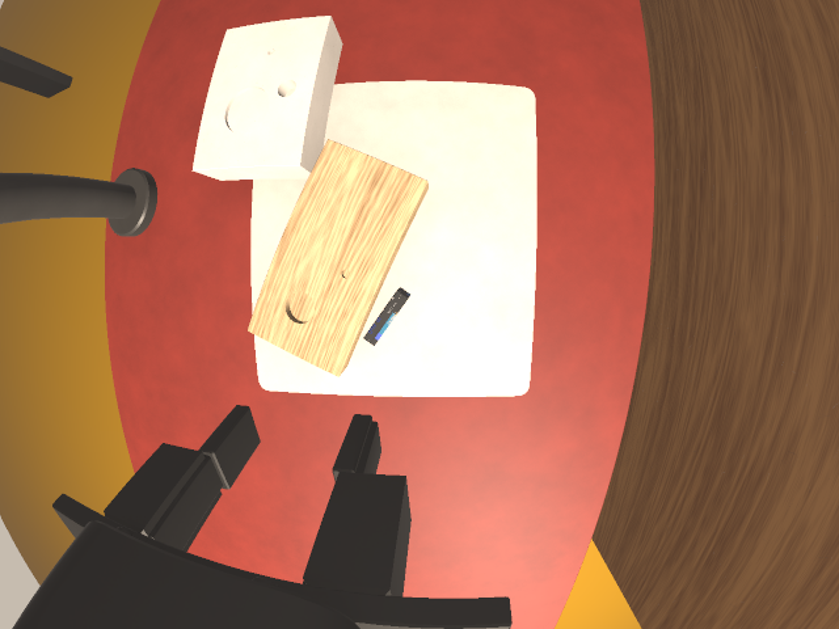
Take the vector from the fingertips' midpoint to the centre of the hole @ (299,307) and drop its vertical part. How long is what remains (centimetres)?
Roughly 8.9 centimetres
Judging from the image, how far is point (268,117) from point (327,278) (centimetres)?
Roughly 17.2 centimetres
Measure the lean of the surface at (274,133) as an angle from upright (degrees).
Roughly 90°
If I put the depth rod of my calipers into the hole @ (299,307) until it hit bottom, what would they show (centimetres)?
Roughly 1.2 centimetres
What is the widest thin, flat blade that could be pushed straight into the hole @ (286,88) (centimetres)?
Roughly 2.0 centimetres
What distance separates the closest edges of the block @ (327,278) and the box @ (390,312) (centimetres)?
Roughly 0.7 centimetres
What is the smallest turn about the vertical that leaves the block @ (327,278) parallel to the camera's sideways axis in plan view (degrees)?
Roughly 65°
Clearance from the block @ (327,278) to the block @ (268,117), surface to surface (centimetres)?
Roughly 0.4 centimetres
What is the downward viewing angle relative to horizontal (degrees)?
Roughly 81°
